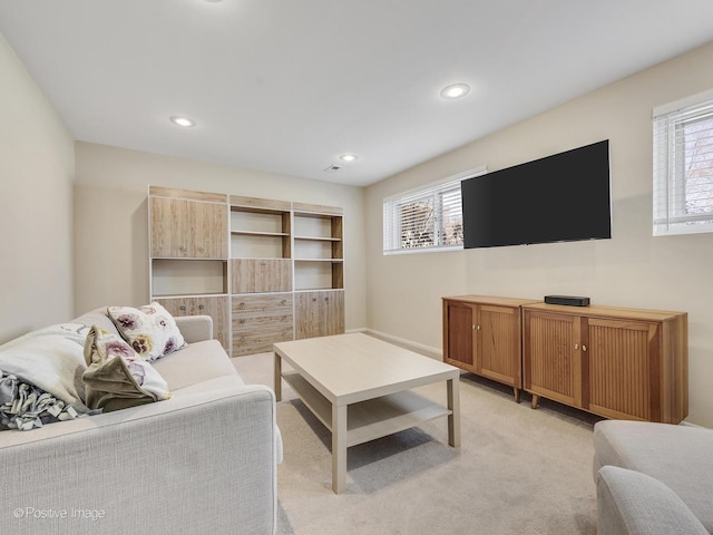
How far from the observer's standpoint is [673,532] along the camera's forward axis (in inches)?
25.8

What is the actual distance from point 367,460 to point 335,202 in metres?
3.75

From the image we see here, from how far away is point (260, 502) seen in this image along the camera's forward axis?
1008 millimetres

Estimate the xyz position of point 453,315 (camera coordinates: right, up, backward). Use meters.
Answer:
(0.93, -0.46, -2.95)

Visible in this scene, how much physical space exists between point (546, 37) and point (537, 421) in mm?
2384

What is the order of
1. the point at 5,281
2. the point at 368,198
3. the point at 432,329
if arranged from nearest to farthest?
the point at 5,281 < the point at 432,329 < the point at 368,198

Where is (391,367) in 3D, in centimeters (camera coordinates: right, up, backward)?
(21, -61, -188)

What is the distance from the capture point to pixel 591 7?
1555 millimetres

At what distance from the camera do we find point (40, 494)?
76 centimetres

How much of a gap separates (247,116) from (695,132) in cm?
316

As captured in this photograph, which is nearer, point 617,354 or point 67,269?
point 617,354

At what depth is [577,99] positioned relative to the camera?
95.6 inches

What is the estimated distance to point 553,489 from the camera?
146 cm

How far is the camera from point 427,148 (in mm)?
3453

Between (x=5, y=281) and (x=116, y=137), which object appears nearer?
(x=5, y=281)

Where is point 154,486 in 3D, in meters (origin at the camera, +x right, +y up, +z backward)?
(-0.57, -0.62, -0.88)

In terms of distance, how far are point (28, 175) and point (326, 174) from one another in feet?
9.85

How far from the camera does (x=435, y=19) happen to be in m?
1.64

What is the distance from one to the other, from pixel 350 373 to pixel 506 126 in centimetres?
266

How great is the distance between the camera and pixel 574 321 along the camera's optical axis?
6.75ft

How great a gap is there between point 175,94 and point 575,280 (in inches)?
133

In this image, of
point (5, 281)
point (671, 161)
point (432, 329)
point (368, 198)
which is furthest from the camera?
point (368, 198)

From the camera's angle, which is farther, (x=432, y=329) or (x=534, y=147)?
(x=432, y=329)
